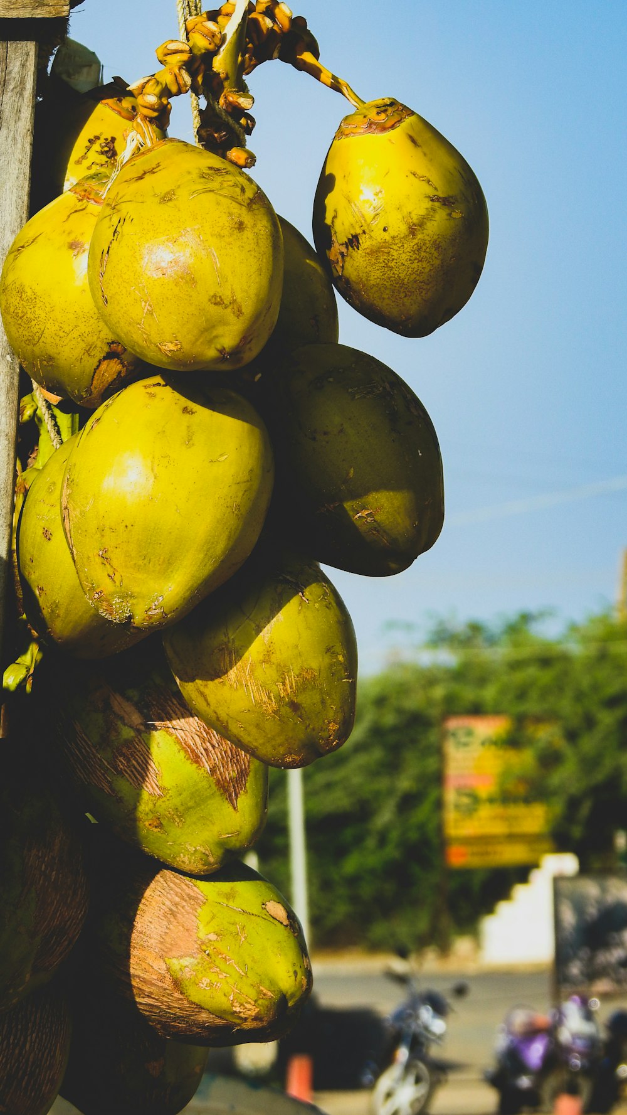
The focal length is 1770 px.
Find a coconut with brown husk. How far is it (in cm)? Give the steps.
Location: (154, 762)
Opposite edges: (60, 661), (238, 851)
Span in the image = √((238 - 60)² + (851 - 661)²) = 260 px
Physical span ≈ 24.3 cm
Distance from the camera = focal length × physical span / span in the image = 1770 × 24.3 / 260 = 165.4 cm
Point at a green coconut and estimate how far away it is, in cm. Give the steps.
Location: (163, 499)
Opposite edges: (115, 619), (210, 387)
Span in the image = √((210 - 115)² + (619 - 387)²) = 251 px
Physical span ≈ 21.4 cm
Distance from the camera = focal length × physical span / span in the image = 1770 × 21.4 / 251 = 150.9 cm
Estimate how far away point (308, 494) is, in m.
1.633
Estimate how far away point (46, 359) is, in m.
1.625
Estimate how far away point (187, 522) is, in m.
1.498
